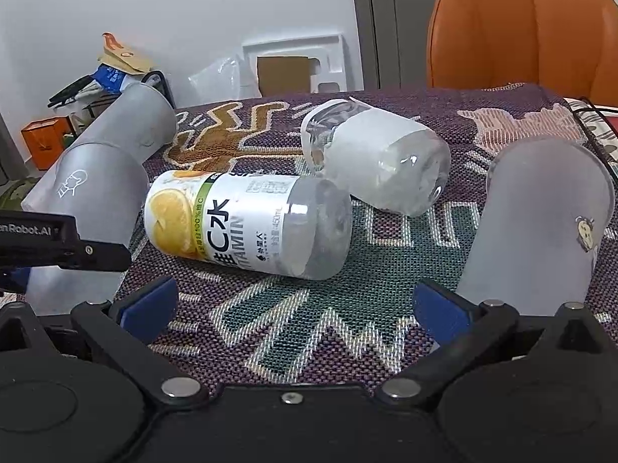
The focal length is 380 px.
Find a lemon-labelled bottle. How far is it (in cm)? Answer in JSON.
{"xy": [252, 225], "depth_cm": 20.4}
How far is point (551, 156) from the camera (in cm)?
16.0
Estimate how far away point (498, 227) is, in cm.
15.9
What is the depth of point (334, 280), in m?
0.22
